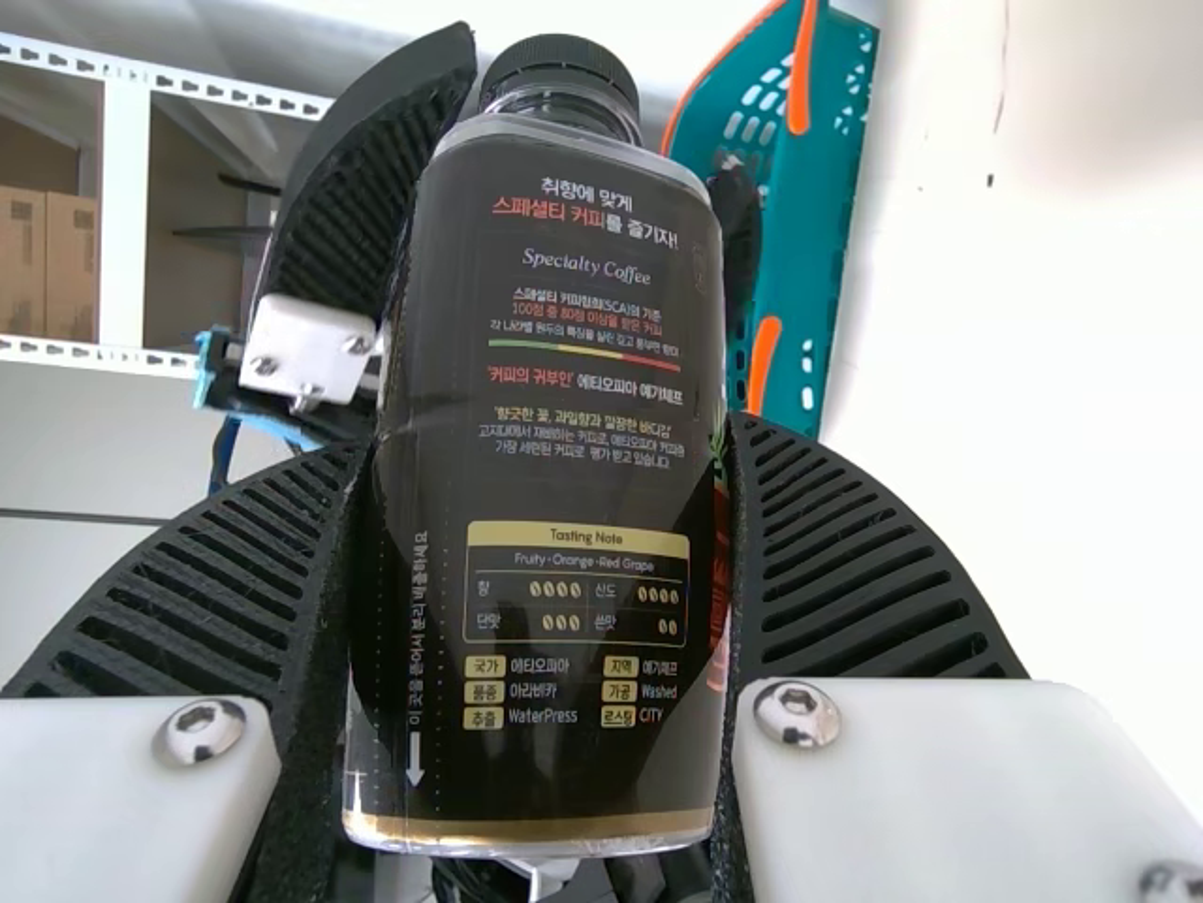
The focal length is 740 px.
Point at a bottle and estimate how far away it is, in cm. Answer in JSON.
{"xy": [536, 715], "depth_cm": 9.2}
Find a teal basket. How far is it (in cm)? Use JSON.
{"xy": [734, 113], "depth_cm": 72.2}
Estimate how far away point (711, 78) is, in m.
0.68
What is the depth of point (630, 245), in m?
0.11
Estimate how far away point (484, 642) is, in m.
0.09
